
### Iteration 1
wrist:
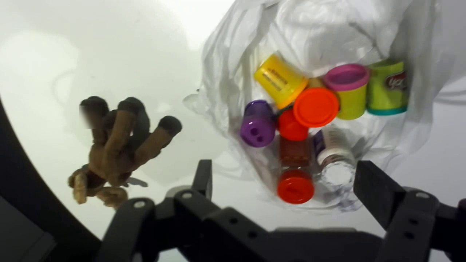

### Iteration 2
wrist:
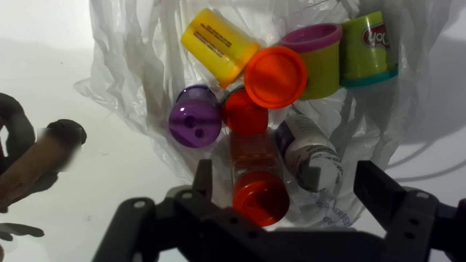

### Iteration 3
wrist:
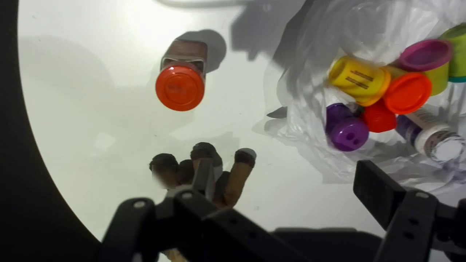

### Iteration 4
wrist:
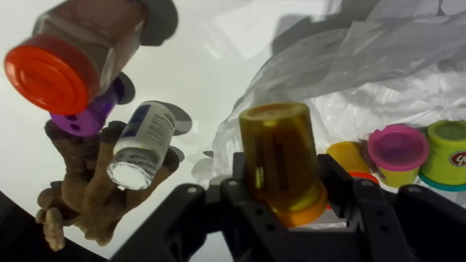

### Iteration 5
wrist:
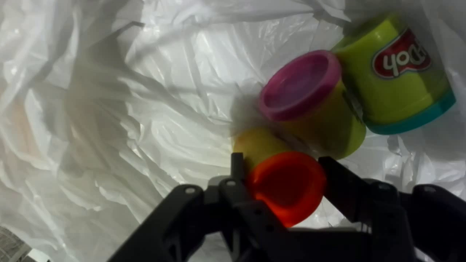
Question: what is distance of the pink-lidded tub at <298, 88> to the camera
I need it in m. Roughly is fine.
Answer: approximately 0.16 m

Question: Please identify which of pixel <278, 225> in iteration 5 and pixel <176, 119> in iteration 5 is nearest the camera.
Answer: pixel <278, 225> in iteration 5

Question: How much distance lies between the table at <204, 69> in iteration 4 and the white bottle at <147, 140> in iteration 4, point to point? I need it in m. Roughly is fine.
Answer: approximately 0.09 m

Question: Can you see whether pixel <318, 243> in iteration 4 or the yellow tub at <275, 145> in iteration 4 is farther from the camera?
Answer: the yellow tub at <275, 145> in iteration 4

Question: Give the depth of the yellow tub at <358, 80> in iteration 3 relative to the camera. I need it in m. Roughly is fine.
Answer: approximately 0.31 m

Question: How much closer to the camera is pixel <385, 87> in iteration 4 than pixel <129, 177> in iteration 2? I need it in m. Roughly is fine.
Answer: 0.07 m

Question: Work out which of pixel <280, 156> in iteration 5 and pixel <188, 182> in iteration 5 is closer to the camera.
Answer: pixel <280, 156> in iteration 5

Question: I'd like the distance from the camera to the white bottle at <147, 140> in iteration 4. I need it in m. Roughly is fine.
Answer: approximately 0.25 m

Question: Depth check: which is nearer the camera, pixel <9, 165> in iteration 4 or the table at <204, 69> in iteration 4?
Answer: the table at <204, 69> in iteration 4

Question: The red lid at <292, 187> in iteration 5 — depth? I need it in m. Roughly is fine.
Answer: approximately 0.15 m

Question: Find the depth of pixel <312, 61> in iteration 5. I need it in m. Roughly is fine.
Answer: approximately 0.16 m

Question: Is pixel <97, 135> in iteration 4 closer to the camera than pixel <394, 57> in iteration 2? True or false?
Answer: false

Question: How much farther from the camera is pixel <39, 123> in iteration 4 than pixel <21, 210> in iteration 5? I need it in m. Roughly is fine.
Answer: 0.18 m

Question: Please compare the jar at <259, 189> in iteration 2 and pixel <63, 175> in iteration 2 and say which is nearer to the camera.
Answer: the jar at <259, 189> in iteration 2

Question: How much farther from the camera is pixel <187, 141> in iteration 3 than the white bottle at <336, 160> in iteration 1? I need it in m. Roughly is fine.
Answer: 0.07 m

